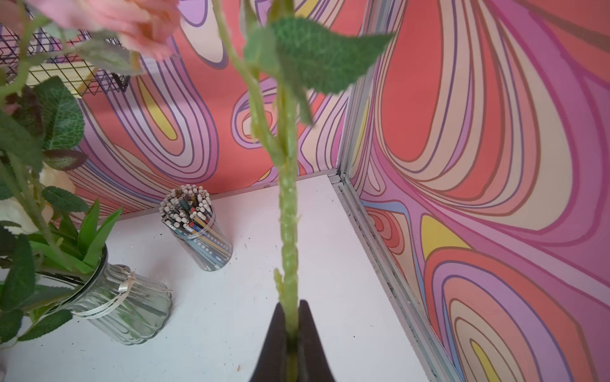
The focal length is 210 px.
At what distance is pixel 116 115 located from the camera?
0.447 m

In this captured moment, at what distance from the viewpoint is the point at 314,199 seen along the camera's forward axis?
618 millimetres

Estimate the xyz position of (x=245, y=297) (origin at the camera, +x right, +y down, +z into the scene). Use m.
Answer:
(-0.104, 0.210, 0.452)

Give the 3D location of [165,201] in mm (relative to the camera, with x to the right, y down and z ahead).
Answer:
(-228, 17, 377)

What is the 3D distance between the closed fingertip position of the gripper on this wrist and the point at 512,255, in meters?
0.324

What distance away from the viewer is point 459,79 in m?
0.291

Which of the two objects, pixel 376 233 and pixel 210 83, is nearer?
pixel 210 83

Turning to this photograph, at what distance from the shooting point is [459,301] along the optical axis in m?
0.364

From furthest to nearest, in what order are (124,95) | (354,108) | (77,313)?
(354,108)
(124,95)
(77,313)

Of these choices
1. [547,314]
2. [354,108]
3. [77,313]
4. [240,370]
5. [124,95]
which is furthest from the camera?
[354,108]

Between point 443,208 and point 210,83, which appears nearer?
point 443,208

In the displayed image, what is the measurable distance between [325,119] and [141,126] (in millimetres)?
438

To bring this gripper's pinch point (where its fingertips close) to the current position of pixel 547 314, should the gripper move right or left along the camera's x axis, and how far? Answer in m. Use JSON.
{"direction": "right", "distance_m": 0.291}

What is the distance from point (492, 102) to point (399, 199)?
9.70 inches

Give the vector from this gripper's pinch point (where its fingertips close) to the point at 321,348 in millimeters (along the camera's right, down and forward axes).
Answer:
(8, -4, -28)

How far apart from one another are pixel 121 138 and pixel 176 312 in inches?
14.74

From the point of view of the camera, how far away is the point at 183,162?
557 mm

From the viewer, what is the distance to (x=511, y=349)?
0.294 metres

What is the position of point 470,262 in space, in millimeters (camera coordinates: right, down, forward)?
(271, 103, 328)

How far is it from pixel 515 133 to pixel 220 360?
21.19 inches

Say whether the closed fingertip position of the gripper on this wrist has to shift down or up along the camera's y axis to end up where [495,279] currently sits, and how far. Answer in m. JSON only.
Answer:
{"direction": "down", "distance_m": 0.063}

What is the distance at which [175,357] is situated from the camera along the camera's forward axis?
0.391m

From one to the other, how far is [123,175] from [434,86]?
2.270ft

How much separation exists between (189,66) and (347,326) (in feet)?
1.880

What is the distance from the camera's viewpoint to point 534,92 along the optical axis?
0.712 ft

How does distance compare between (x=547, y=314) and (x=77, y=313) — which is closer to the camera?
(x=547, y=314)

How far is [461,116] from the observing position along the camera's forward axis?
0.975 feet
